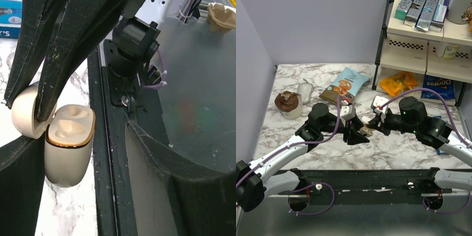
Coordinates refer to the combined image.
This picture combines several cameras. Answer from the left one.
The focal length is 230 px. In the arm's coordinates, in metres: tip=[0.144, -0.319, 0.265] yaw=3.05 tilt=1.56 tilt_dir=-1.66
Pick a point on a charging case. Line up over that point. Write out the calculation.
Charging case: at (67, 151)
Going straight down, the gripper lands at: (87, 127)
Gap right in the image: about -0.013 m
Gap up in the image: about -0.032 m
Image right, in the arm's axes = (cos(yaw), sin(yaw)) = (cos(3.05), sin(3.05)) = (-0.996, 0.091)
Image up, in the arm's axes = (-sin(yaw), cos(yaw)) = (-0.091, -0.996)
Move = gap right * image right + gap up * image up = -0.013 * (-0.996, 0.091) + (-0.032) * (-0.091, -0.996) = (0.016, 0.031) m
Target = tip + move = (0.144, -0.319) + (0.016, 0.031) = (0.160, -0.288) m
Distance to move = sqrt(0.016^2 + 0.031^2) = 0.035 m
Lined up before the move (within 0.02 m)? 0.035 >= 0.02, so no
